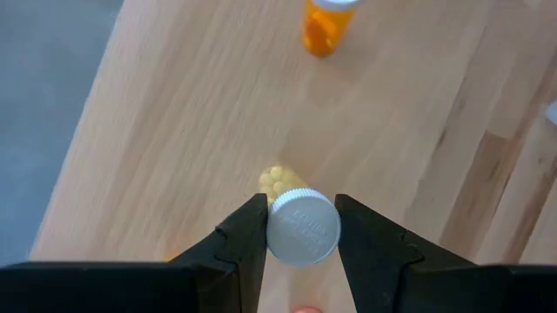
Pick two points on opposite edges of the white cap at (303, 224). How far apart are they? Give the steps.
Real size: about 2.6 cm
Opposite edges: (303, 189), (303, 265)
Size in pixels = 265 - 189 = 76 px
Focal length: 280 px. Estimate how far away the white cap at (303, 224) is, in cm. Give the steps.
Depth = focal length * real size / size in pixels = 280 * 2.6 / 76 = 9.6 cm
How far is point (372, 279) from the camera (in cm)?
7.3
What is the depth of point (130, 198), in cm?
15.9
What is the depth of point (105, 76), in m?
0.161
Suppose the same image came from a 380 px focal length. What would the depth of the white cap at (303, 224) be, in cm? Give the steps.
Depth = focal length * real size / size in pixels = 380 * 2.6 / 76 = 13.0 cm
